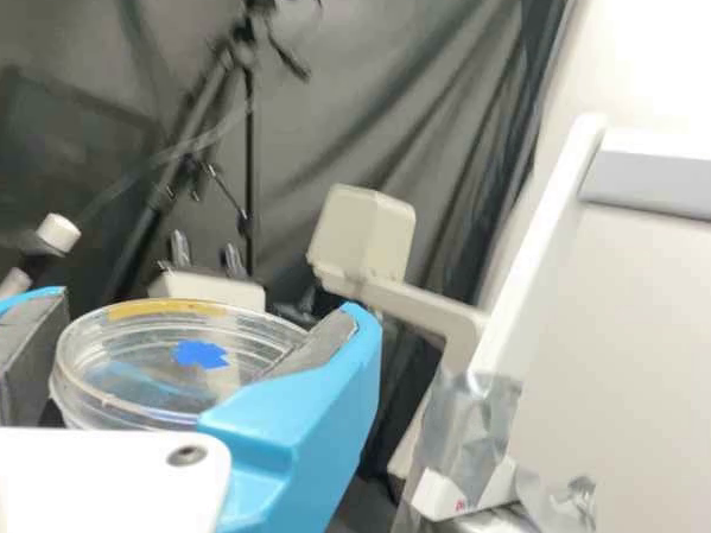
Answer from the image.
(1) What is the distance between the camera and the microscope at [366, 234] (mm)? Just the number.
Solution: 428
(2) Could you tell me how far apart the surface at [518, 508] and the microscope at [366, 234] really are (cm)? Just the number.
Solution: 23.0
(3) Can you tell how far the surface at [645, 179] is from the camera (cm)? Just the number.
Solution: 33.3
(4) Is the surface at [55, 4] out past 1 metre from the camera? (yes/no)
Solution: no
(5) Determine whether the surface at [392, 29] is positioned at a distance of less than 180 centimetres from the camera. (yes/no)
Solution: yes
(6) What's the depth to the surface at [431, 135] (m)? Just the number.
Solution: 1.133
